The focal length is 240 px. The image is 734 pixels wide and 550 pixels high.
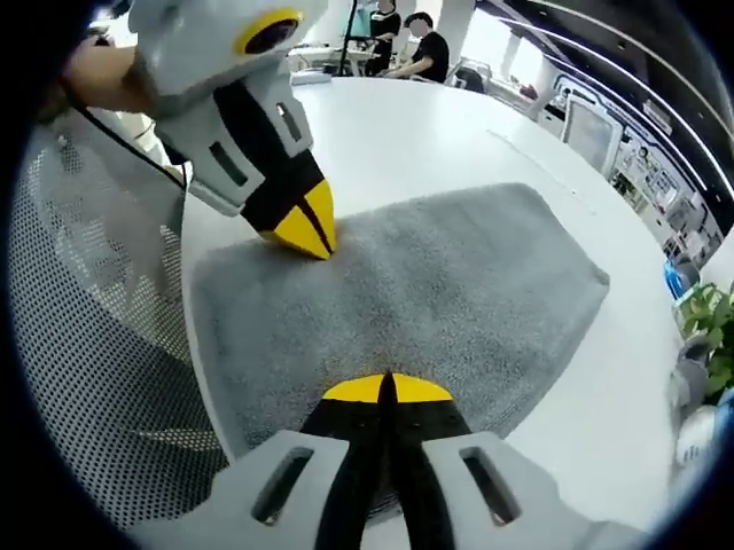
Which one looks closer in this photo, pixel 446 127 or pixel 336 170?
pixel 336 170

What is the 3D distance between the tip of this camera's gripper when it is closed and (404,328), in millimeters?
22

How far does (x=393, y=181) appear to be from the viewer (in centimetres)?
23.7

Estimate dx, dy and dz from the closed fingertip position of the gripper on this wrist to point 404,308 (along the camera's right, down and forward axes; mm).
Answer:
(3, -30, 17)

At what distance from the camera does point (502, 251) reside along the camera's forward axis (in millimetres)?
185

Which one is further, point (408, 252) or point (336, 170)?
point (336, 170)

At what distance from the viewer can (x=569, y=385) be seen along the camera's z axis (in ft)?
0.431

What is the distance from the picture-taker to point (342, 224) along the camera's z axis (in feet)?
0.600

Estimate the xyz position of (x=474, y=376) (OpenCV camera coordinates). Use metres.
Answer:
(0.054, 0.063, 0.123)

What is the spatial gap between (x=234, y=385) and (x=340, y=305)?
8.0 cm

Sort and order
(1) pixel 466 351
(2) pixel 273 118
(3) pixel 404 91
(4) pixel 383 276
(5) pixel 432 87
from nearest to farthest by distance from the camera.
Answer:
1. (2) pixel 273 118
2. (1) pixel 466 351
3. (4) pixel 383 276
4. (3) pixel 404 91
5. (5) pixel 432 87

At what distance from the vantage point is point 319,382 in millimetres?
114

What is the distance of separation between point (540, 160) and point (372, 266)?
0.490 meters

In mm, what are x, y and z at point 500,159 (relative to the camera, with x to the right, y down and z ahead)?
(200, -178, 340)

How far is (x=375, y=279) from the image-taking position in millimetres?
154

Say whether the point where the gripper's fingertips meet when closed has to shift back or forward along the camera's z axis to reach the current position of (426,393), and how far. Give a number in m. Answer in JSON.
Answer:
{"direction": "back", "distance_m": 0.041}

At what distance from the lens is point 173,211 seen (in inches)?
6.45

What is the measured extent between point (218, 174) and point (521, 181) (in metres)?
0.372

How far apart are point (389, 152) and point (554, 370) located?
283mm

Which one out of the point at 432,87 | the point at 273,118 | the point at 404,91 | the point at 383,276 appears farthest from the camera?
the point at 432,87

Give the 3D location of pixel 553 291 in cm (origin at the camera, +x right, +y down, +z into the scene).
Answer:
(14.9, 2.1, 17.0)

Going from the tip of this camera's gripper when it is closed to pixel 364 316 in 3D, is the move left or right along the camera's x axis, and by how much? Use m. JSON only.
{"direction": "left", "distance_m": 0.020}

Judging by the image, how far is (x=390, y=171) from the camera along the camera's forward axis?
247 millimetres

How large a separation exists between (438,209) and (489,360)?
131 millimetres

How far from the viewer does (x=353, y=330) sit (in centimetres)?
13.2

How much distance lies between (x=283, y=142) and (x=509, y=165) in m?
0.358

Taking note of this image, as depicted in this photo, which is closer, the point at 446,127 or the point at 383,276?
the point at 383,276
